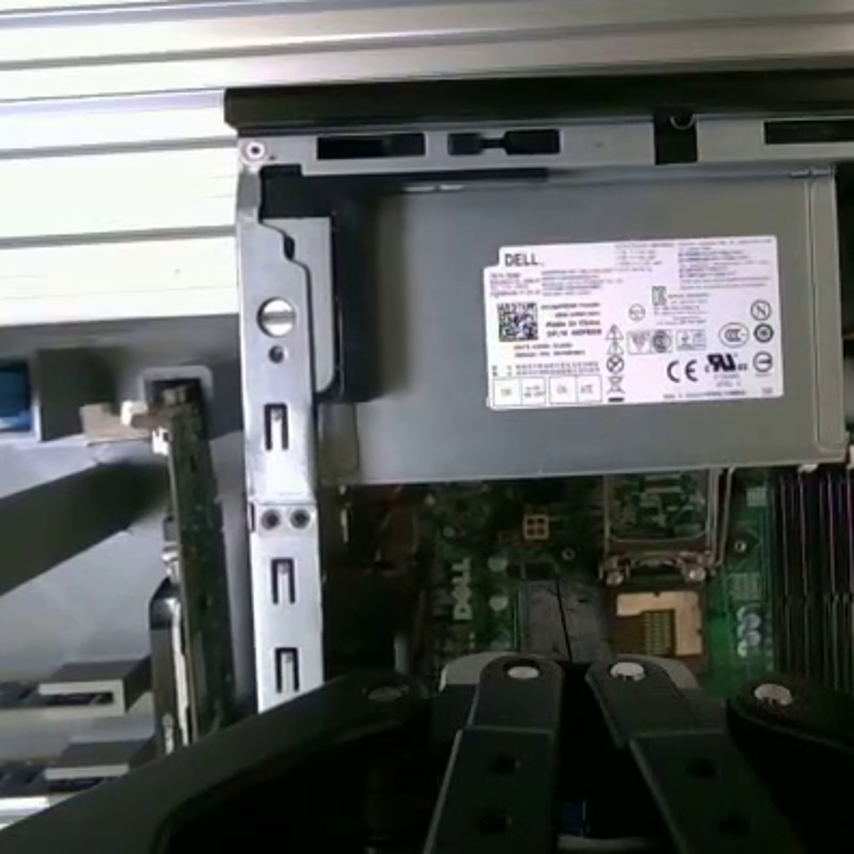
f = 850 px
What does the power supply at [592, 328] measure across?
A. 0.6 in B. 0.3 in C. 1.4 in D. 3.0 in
D
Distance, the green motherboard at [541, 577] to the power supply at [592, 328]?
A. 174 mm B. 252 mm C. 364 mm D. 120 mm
A
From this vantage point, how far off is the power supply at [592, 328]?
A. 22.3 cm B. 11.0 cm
A
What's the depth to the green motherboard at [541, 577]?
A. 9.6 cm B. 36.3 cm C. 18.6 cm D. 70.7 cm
B
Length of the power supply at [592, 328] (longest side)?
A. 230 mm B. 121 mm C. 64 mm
B
